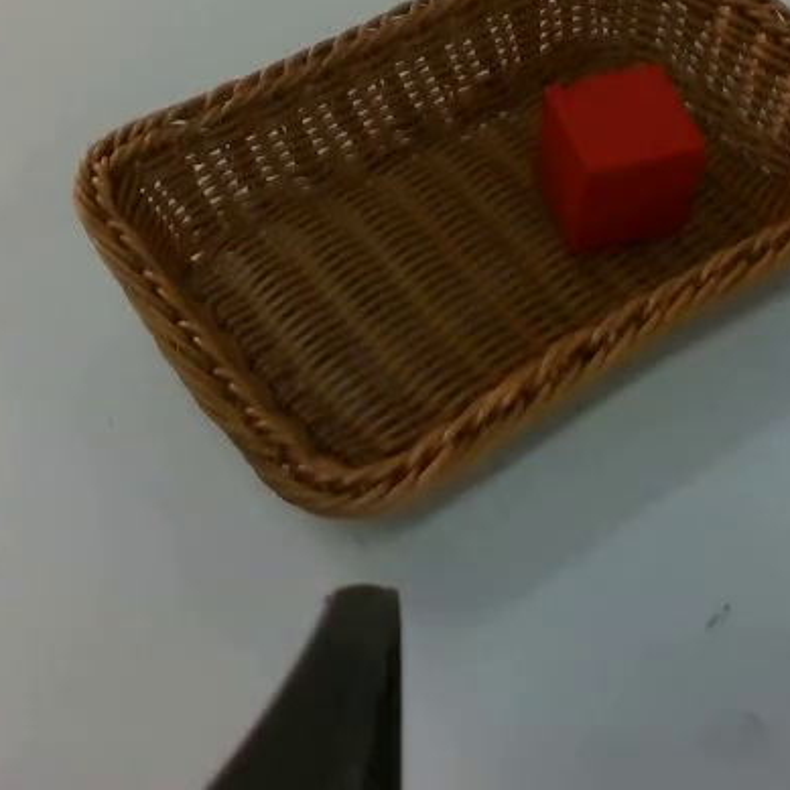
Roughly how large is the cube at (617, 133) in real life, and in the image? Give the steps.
Actual span ≈ 6.8 cm
Opposite edges: (604, 74), (641, 240)
Apparent span = √((641 - 604)² + (240 - 74)²) = 170 px
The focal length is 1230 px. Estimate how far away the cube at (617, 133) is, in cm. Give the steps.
Depth = focal length · actual span / apparent span = 1230 · 6.8 / 170 = 49.2 cm
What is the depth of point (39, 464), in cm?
46.2
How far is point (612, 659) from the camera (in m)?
0.42
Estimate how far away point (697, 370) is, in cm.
49.1
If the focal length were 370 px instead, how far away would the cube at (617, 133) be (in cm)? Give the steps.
Depth = focal length · actual span / apparent span = 370 · 6.8 / 170 = 14.8 cm
